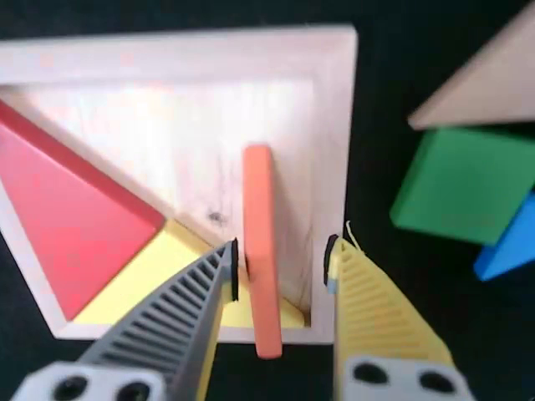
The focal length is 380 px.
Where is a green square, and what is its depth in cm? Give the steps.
Pixel: (471, 177)
Edge pixels: (454, 237), (476, 129)
Apparent size = √((476 − 454)² + (237 − 129)²) = 110 px
Physical size ≈ 3.9 cm
Distance from the camera = focal length × physical size / apparent size = 380 × 3.9 / 110 = 13.5 cm
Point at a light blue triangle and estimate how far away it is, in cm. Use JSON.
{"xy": [513, 251], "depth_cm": 14.1}
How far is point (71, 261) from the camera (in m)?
0.16
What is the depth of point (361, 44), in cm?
11.9
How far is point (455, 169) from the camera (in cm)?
12.7
